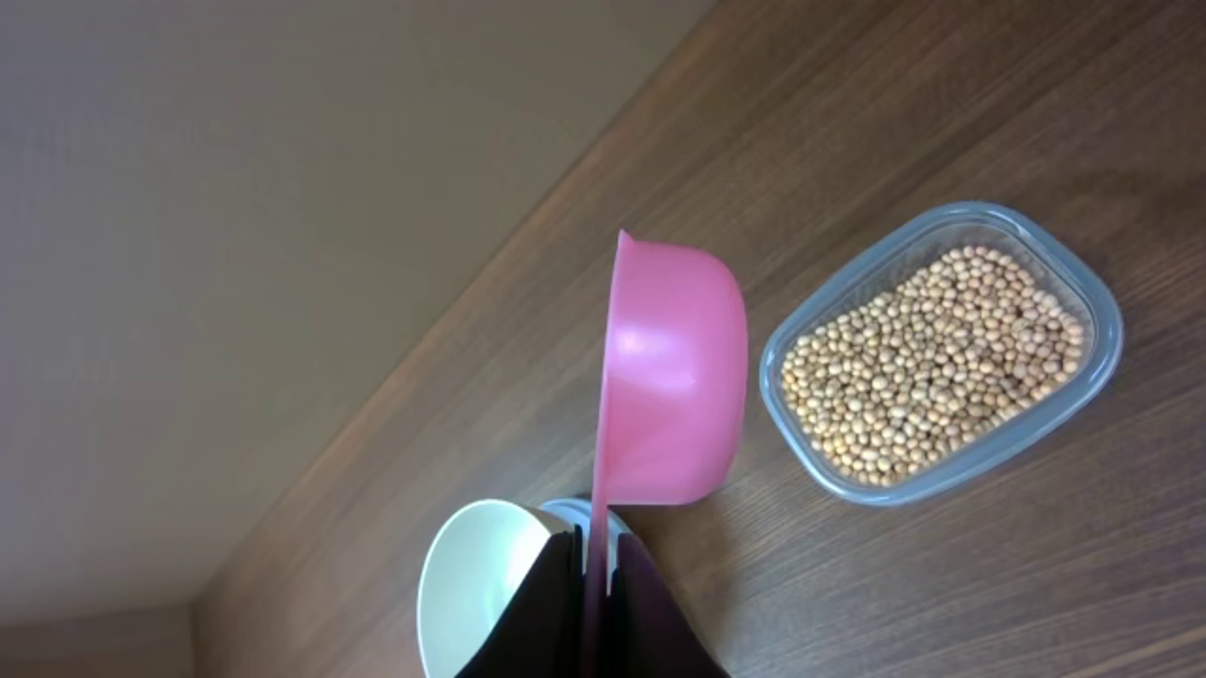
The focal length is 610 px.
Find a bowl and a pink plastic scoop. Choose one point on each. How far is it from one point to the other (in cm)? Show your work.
Bowl: pixel (961, 225), depth ≈ 31.1 cm
Pink plastic scoop: pixel (671, 403), depth ≈ 9.6 cm
Offset across the image ≈ 18.8 cm
Depth offset = 31.1 - 9.6 = 21.5 cm
Total distance = sqrt(offset across the image^2 + depth offset^2) = sqrt(18.8^2 + 21.5^2) = 28.6 cm
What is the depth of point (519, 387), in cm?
59.0
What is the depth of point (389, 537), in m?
0.684
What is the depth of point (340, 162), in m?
0.485
